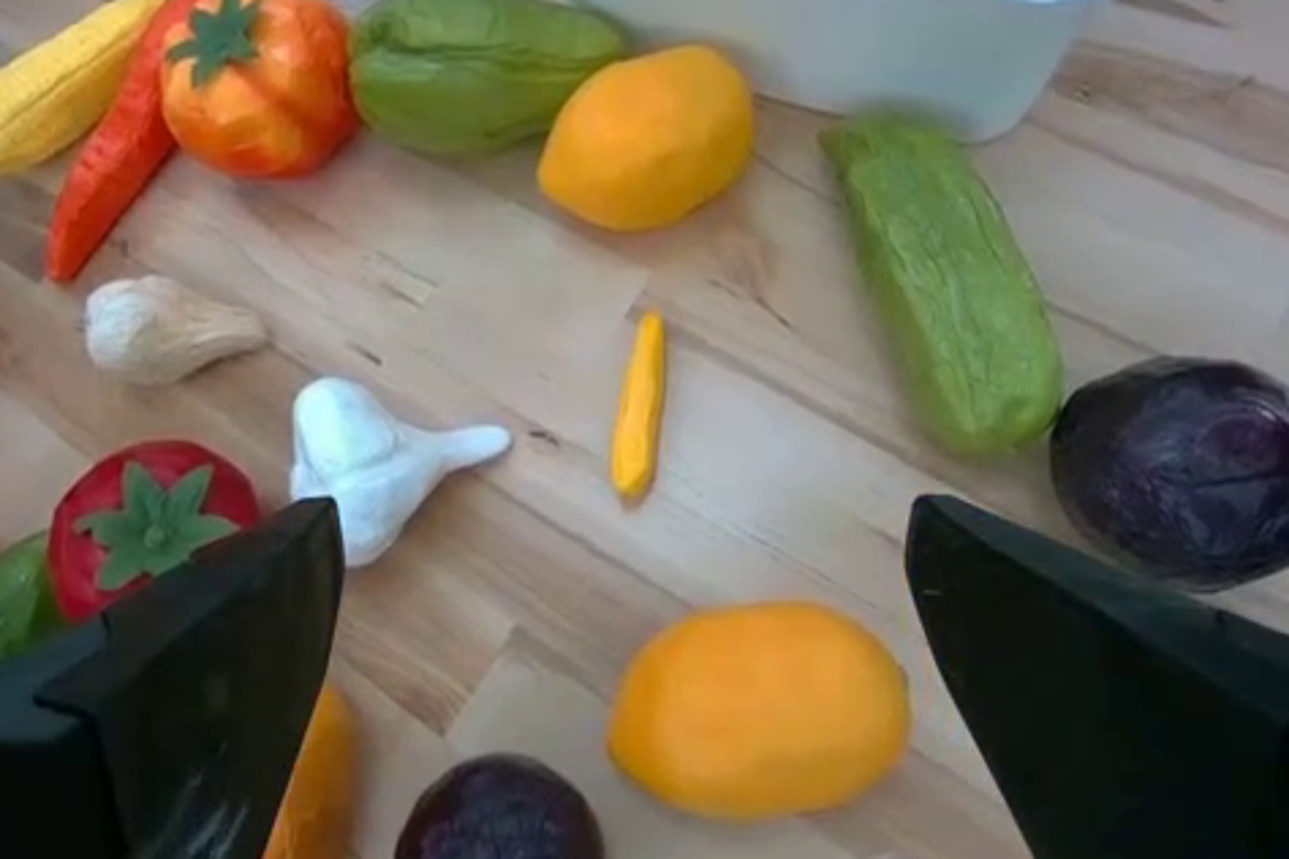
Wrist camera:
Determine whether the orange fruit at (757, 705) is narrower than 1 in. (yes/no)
No.
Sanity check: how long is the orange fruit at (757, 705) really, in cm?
8 cm.
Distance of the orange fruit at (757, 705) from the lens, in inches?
9 in.
